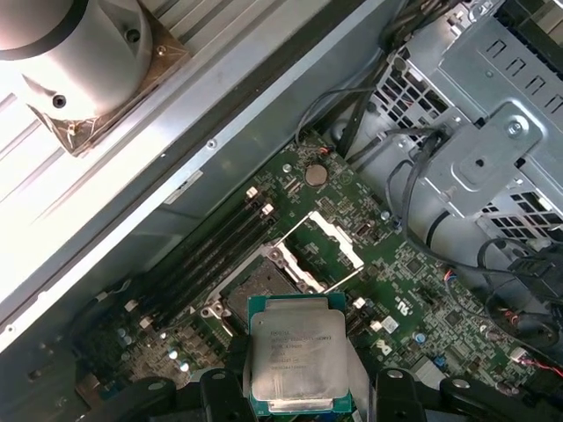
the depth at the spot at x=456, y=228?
Roughly 33.5cm.

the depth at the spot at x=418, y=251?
Roughly 32.1cm.

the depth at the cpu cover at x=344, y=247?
Roughly 32.2cm.

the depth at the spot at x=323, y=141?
Roughly 32.9cm.

